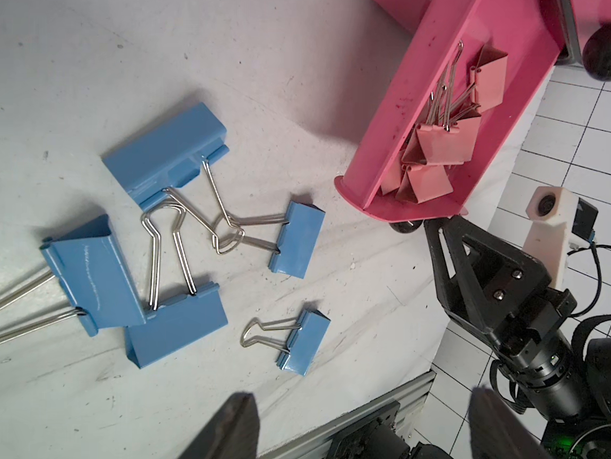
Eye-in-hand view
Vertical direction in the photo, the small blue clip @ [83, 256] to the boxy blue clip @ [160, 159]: up.
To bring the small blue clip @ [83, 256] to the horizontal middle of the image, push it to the right.
